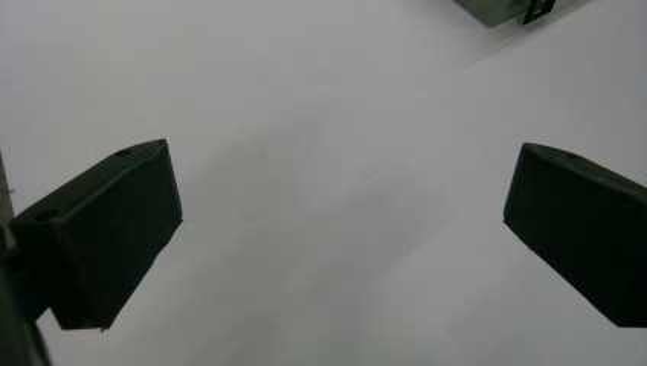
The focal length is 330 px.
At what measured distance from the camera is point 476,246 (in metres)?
0.18

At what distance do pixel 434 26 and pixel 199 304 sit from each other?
0.845 ft

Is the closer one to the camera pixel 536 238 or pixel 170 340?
pixel 536 238

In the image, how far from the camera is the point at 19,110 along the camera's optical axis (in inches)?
8.55

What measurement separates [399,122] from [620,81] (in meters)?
0.17

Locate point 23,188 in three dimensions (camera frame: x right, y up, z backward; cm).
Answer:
(-17.4, -0.3, -19.1)

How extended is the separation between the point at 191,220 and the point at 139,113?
0.293ft

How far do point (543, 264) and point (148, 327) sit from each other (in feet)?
0.66

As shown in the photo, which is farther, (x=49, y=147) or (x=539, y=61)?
(x=539, y=61)

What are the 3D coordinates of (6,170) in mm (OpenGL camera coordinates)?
(-189, 8, -196)

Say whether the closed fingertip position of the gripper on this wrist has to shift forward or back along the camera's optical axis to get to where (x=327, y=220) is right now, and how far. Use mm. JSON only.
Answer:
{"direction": "forward", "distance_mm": 75}

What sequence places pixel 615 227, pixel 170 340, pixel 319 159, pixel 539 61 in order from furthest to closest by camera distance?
pixel 539 61 > pixel 319 159 > pixel 170 340 > pixel 615 227

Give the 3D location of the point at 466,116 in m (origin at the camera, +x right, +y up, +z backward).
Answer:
(0.095, 0.044, -0.220)

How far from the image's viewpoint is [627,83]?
9.32 inches

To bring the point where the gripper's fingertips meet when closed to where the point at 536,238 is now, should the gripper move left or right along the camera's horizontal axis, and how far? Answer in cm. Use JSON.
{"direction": "right", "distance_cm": 4.9}

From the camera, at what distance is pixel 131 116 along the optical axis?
0.21 metres

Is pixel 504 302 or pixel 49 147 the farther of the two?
pixel 49 147

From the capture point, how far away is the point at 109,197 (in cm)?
6.5

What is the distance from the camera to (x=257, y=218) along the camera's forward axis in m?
0.18

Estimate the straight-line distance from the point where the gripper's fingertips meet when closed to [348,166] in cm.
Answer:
9.3

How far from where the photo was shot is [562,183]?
0.07 metres

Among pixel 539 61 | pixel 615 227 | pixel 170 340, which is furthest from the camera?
pixel 539 61

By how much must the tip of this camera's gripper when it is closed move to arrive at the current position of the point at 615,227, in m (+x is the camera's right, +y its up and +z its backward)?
(0.052, -0.013, 0.043)

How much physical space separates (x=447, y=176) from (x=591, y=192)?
13.2 centimetres

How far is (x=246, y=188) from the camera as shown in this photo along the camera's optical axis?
0.19 meters

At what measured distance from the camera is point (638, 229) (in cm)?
6.0
